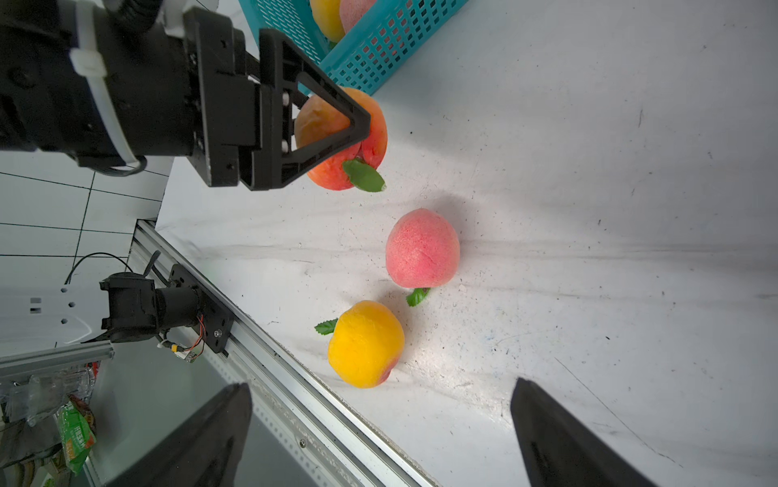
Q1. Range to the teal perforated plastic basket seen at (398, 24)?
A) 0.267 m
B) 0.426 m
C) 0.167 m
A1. A

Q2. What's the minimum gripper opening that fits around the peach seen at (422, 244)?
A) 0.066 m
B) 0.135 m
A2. A

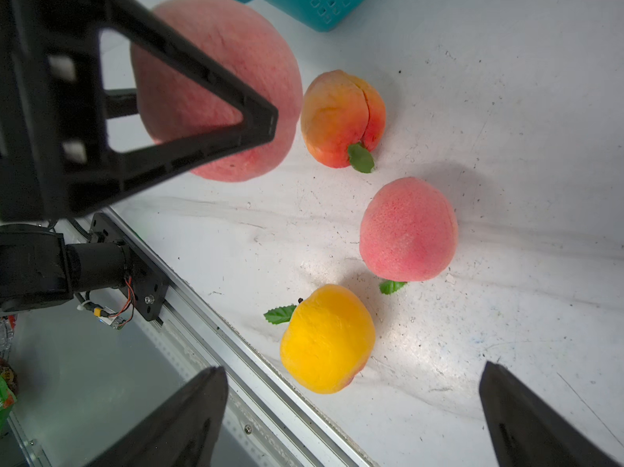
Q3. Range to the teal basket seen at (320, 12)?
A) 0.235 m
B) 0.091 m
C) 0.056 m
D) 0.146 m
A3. A

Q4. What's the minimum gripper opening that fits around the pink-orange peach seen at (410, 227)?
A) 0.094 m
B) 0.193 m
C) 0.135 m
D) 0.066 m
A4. D

